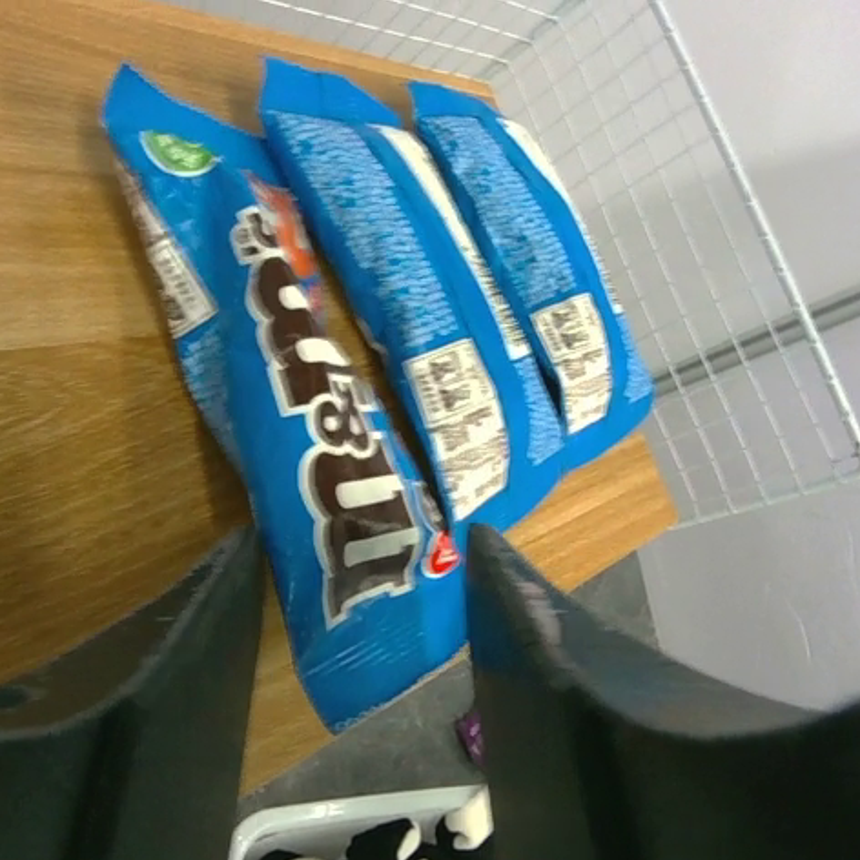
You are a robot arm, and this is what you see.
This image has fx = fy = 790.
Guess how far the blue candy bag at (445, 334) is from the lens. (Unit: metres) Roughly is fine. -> 0.20 metres.
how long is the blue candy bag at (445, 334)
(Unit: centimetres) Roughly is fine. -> 14 centimetres.
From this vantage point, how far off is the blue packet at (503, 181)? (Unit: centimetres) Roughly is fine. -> 25 centimetres.
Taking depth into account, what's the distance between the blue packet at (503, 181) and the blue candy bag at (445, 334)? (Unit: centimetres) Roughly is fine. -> 8 centimetres.
